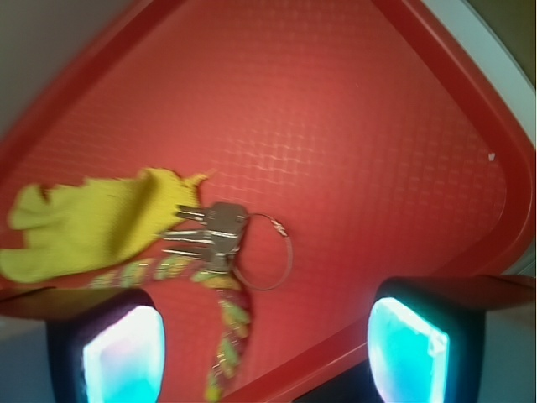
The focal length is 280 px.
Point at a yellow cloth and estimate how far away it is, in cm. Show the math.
Pixel: (88, 227)
Edges: (97, 180), (108, 265)
Apparent size = √((108 - 97)² + (265 - 180)²) = 86 px
True size ≈ 6.1 cm
Depth = focal length × true size / apparent size = 280 × 6.1 / 86 = 19.9 cm
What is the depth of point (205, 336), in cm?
20.3
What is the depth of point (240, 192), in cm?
19.7
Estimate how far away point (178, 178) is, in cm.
20.0
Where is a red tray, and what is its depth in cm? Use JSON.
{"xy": [341, 117], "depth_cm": 18.5}
